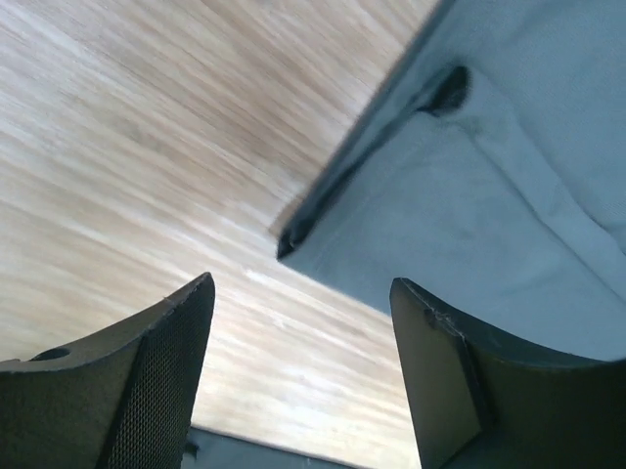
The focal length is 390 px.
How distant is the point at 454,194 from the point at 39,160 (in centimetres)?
18.2

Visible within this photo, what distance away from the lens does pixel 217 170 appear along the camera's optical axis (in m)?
0.16

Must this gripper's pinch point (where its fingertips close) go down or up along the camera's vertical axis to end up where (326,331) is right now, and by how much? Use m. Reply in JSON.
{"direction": "down", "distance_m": 0.037}

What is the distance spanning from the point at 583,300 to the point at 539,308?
3.2 centimetres

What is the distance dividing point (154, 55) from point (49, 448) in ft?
0.42

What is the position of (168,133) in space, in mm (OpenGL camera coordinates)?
(-58, 41, -152)

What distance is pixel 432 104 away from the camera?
0.16 metres

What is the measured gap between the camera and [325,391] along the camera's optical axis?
0.825 feet

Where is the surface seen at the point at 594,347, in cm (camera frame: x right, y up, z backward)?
(20.5, -8.1, -27.8)

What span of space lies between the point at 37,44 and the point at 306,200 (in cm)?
11.4

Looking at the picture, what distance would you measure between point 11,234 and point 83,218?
30mm

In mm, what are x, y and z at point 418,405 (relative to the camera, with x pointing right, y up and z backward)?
(31, -50, -113)

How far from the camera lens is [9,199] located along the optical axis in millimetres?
153

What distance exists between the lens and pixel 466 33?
15.3cm

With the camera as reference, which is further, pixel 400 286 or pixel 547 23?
pixel 547 23

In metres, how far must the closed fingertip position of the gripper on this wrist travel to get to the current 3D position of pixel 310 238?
0.04

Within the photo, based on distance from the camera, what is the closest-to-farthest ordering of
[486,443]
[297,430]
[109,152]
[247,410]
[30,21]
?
1. [486,443]
2. [30,21]
3. [109,152]
4. [247,410]
5. [297,430]

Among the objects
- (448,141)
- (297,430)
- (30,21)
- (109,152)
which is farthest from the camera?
(297,430)

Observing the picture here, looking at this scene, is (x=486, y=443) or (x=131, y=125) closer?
(x=486, y=443)

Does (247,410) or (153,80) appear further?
(247,410)

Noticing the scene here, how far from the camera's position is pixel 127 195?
0.529ft

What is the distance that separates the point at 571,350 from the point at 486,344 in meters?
0.25

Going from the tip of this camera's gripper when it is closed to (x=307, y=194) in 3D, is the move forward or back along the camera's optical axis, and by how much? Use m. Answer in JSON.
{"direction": "forward", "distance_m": 0.028}

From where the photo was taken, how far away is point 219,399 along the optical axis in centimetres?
23.6

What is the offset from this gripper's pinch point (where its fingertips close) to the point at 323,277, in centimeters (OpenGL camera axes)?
(0.8, -0.3, -5.1)

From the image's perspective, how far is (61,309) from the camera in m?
0.18

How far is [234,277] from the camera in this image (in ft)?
0.63
